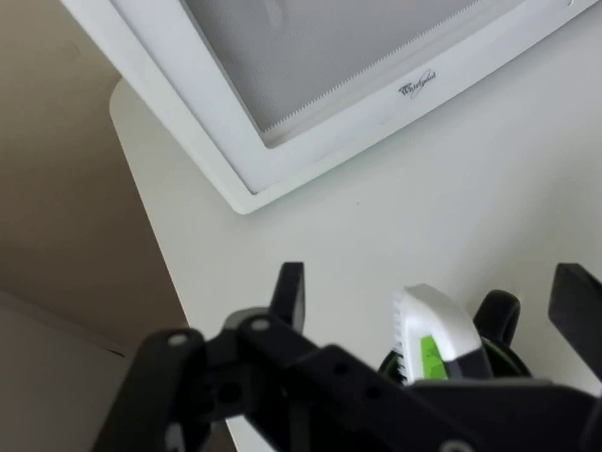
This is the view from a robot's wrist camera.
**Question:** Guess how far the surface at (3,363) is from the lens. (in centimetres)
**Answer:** 89.9

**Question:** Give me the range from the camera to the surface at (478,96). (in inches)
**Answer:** 18.8

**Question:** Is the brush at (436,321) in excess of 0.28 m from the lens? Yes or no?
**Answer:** No

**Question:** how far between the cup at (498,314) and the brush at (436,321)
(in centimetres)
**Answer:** 15.1

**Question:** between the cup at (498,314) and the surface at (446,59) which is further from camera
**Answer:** surface at (446,59)

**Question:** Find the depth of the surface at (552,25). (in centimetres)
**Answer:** 45.1

